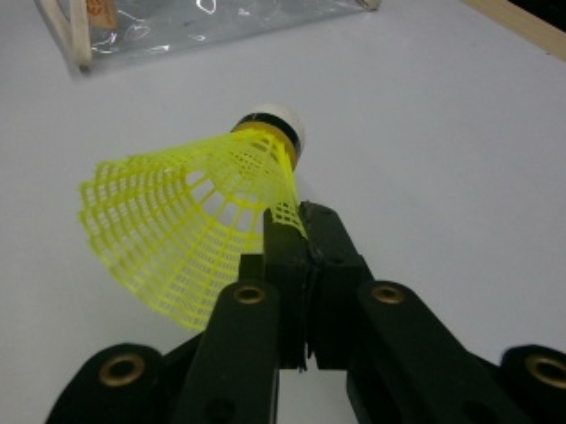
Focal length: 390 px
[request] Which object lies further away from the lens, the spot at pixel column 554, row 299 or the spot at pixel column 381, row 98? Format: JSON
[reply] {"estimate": "spot at pixel column 381, row 98"}
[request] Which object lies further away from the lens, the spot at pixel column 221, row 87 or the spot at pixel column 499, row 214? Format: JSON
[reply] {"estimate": "spot at pixel column 221, row 87"}
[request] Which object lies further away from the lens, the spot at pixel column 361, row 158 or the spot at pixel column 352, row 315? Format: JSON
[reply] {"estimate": "spot at pixel column 361, row 158"}
